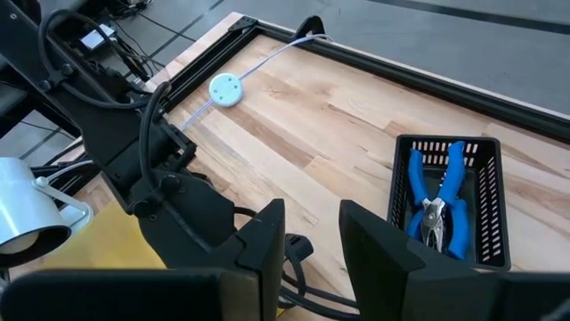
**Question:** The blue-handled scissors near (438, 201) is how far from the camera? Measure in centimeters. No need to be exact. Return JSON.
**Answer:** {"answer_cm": 33}

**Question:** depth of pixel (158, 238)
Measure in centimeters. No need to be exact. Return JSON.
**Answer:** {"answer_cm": 20}

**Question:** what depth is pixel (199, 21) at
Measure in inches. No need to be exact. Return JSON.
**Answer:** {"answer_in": 114}

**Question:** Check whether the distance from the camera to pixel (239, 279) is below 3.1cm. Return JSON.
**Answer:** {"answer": false}

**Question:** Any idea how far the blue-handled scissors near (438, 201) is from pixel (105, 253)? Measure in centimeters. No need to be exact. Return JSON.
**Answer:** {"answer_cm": 52}

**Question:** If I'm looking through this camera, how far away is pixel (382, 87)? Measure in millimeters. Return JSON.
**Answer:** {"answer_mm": 506}

